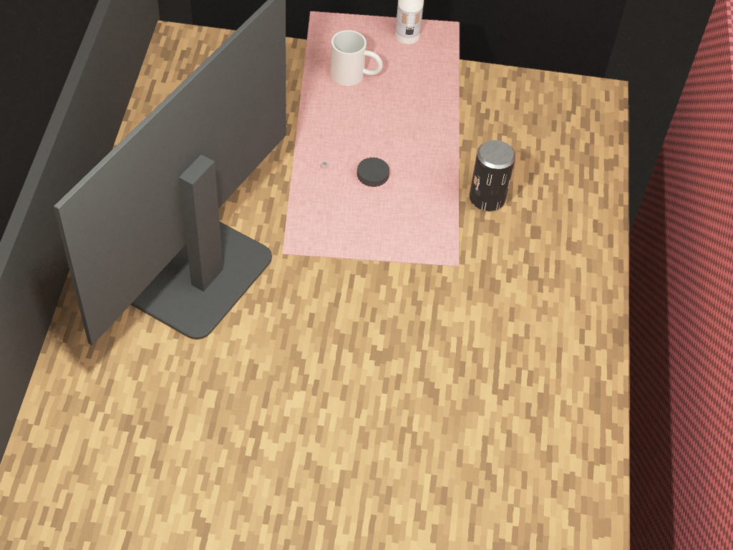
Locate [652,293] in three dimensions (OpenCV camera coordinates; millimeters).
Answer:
(571, 38, 2351)

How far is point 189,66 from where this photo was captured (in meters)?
2.273

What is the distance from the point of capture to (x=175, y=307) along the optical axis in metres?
1.925

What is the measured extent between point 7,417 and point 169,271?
0.368m

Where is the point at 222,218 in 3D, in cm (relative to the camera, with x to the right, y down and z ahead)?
(-25.2, -9.9, 205.5)

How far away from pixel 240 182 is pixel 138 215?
11.36 inches

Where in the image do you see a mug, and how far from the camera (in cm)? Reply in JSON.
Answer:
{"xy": [351, 58], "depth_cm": 220.6}

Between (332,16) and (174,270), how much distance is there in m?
0.702

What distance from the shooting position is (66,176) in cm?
188.3

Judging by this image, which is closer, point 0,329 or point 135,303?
point 0,329

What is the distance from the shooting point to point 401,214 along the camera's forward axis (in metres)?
2.079

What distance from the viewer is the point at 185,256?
6.523 feet

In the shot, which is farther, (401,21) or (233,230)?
(401,21)

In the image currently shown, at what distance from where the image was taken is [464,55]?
273.3 centimetres

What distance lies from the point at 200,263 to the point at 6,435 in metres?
0.395

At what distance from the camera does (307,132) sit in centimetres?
218.4

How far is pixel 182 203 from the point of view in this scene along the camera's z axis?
1784 mm

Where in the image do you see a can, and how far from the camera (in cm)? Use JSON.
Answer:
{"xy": [492, 175], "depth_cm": 201.4}

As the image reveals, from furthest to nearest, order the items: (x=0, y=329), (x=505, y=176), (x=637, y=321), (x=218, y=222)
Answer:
(x=637, y=321) > (x=505, y=176) > (x=218, y=222) > (x=0, y=329)
